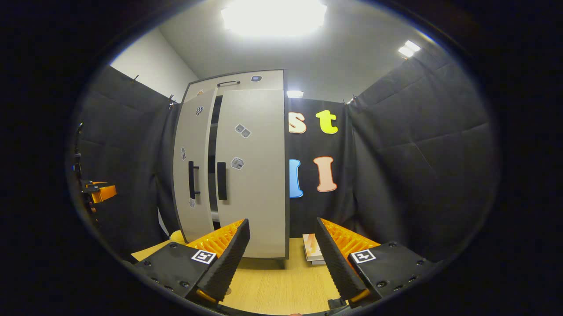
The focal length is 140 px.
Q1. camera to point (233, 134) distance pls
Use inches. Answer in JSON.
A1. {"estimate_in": 17.3}

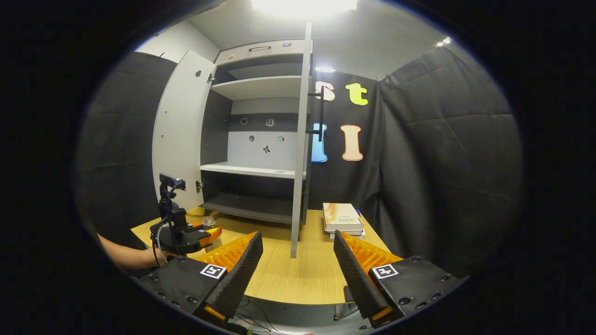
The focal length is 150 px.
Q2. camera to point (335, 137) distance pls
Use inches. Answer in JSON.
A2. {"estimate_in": 41.6}

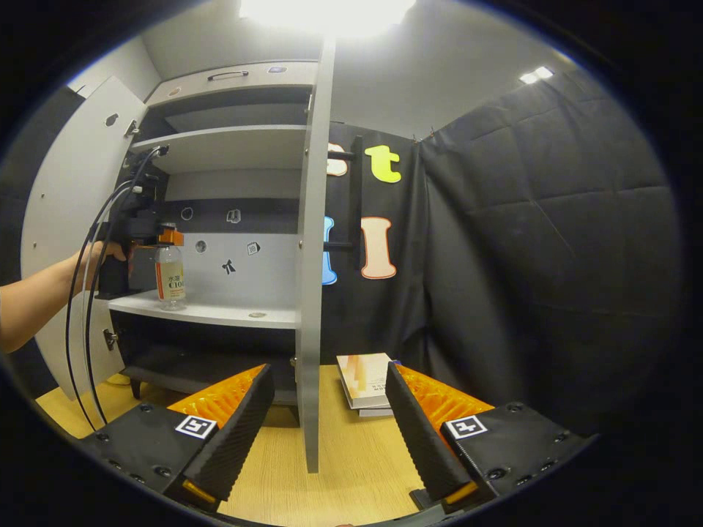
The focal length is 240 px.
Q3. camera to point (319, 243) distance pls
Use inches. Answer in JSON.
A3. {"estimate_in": 6.8}

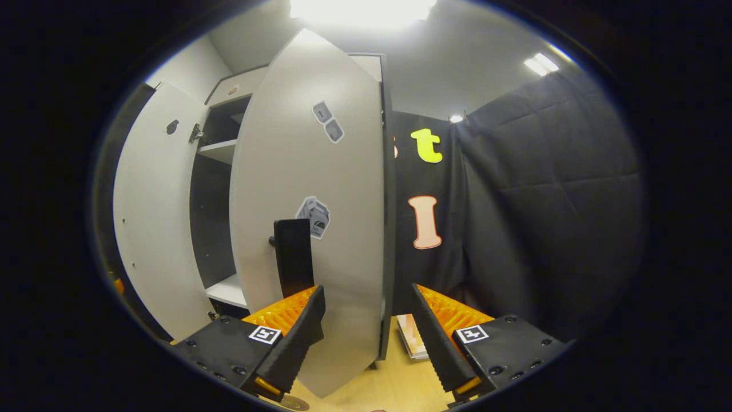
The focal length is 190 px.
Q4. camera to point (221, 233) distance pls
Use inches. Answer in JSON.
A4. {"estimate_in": 18.2}

